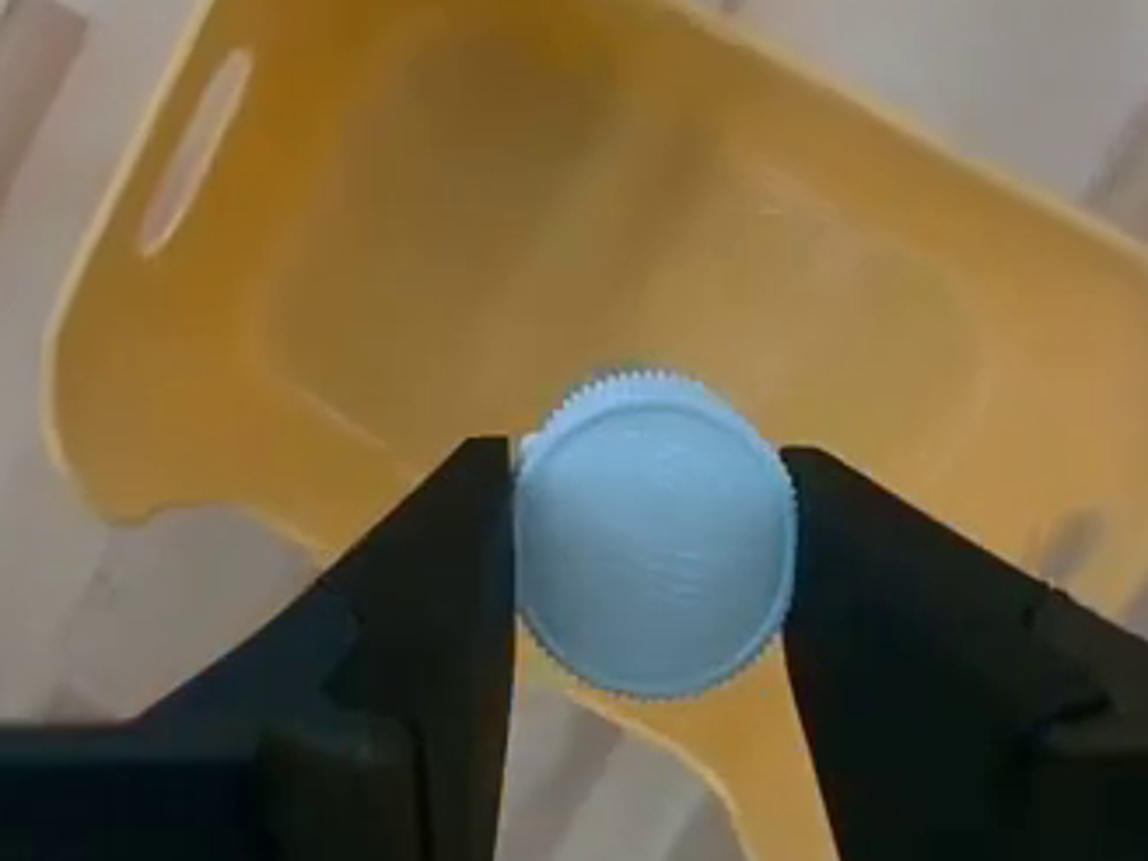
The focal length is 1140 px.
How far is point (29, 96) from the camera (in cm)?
29.2
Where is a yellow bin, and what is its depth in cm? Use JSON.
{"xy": [463, 211], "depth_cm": 28.6}
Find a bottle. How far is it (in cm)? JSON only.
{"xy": [649, 540], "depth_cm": 9.4}
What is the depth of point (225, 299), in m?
0.27
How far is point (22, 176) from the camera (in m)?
0.29
